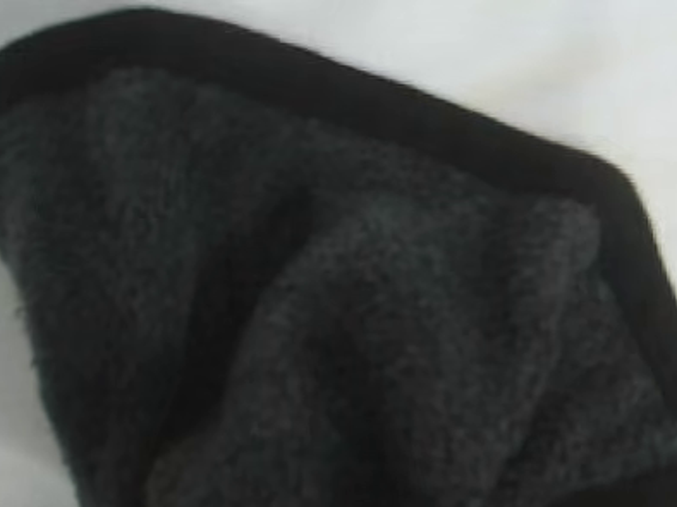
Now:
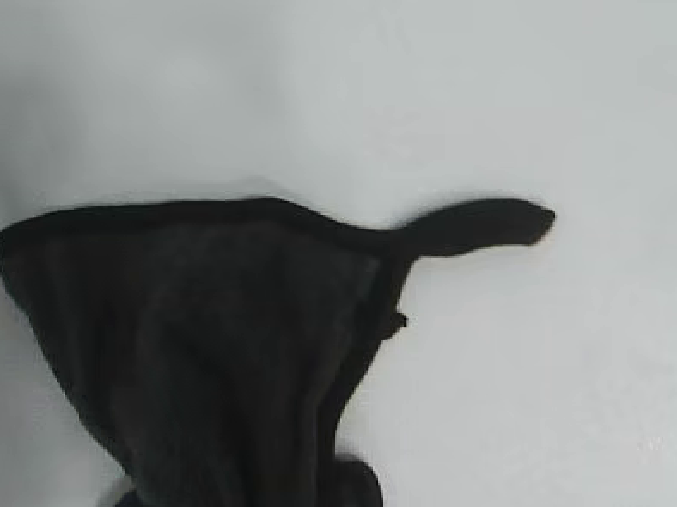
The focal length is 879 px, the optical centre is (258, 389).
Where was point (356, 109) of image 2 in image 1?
out of view
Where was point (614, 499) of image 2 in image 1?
out of view
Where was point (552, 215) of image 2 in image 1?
out of view
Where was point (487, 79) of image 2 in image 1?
out of view
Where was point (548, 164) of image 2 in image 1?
out of view
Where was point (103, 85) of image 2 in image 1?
out of view
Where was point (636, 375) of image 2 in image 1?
out of view
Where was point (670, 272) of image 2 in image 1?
out of view
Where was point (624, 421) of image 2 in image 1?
out of view
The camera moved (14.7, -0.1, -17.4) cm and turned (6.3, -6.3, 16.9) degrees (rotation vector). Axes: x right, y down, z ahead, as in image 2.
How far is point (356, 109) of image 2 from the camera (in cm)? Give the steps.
Same point in image 1: out of view, so can't triangulate
Depth by eye ≈ 26.1 cm
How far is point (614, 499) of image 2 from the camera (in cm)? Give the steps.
Same point in image 1: out of view, so can't triangulate
Depth by eye ≈ 25.2 cm
